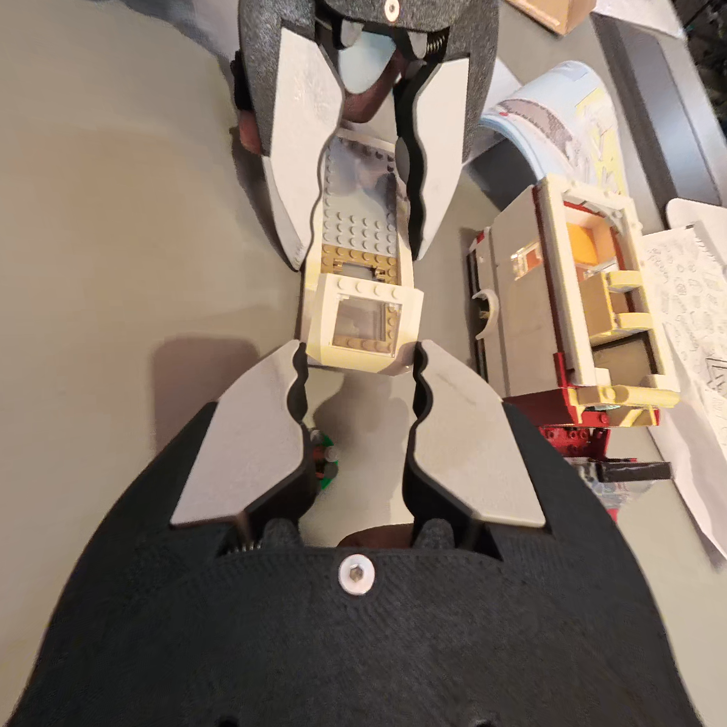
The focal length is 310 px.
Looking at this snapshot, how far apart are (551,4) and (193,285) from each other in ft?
1.572

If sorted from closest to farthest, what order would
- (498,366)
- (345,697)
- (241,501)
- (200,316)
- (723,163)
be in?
1. (345,697)
2. (241,501)
3. (200,316)
4. (498,366)
5. (723,163)

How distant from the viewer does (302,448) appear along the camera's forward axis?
3.02 inches

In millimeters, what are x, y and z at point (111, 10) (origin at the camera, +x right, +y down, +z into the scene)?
(-147, -207, 178)

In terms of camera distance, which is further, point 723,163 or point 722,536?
point 723,163

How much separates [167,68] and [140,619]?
10.48 inches

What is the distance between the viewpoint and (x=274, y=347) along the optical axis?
16.4cm

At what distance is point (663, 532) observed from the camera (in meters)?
0.215

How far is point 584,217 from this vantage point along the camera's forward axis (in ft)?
0.588

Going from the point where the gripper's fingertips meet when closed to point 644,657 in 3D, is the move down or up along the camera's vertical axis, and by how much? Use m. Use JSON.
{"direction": "down", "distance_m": 0.051}

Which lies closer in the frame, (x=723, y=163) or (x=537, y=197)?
(x=537, y=197)

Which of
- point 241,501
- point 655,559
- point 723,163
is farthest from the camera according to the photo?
point 723,163

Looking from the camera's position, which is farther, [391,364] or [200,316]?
[200,316]

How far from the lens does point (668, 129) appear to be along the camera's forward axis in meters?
0.353

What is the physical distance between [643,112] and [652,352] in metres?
0.376

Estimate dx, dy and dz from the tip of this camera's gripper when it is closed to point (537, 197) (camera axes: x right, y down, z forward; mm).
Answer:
(95, -81, 20)

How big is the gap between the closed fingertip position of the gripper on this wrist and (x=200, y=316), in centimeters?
8.5

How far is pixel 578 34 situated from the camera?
340mm

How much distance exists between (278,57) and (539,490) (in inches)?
6.50

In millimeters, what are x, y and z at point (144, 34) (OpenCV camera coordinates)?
(-130, -196, 181)

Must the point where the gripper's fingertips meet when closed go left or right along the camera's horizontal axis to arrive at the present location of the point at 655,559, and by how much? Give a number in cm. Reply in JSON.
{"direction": "right", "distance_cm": 20.0}

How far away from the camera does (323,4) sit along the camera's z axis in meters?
0.109

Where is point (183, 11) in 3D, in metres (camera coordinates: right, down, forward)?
(-0.114, -0.223, 0.193)

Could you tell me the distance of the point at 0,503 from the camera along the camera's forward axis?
0.387 feet

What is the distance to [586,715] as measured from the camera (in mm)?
37

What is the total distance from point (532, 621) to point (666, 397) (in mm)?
146
